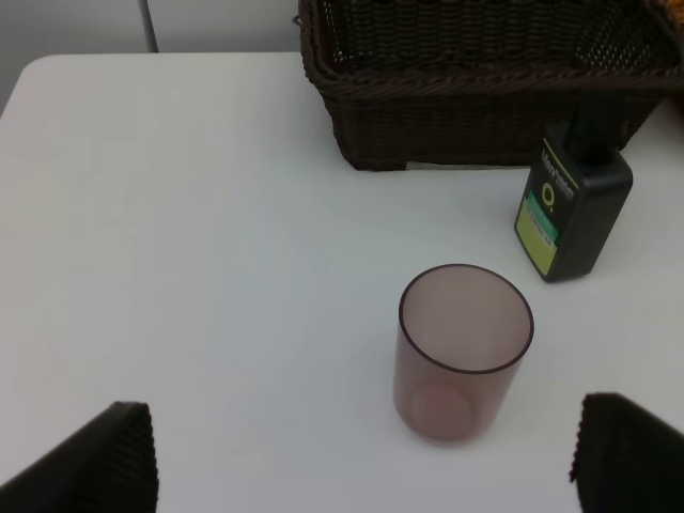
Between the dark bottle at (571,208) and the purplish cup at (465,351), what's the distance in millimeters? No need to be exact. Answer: around 111 mm
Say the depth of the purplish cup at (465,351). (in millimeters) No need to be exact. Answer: around 395 mm
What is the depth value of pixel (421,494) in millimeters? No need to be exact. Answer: around 361 mm
